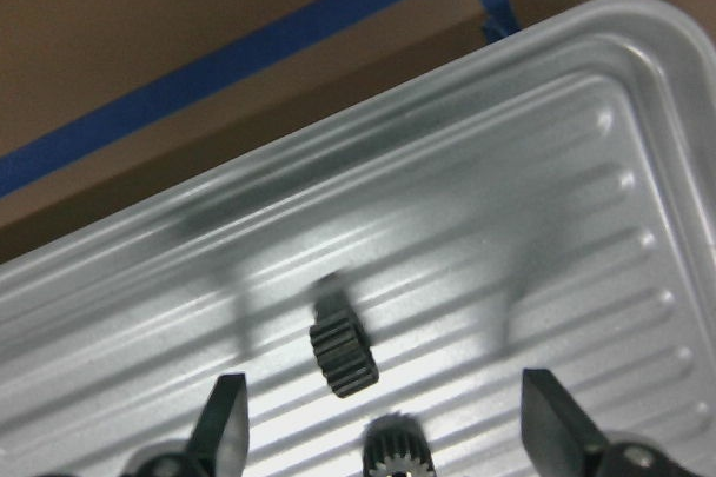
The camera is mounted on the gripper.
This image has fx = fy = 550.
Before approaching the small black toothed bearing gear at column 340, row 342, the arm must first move 0.01 m to the left and 0.02 m up.
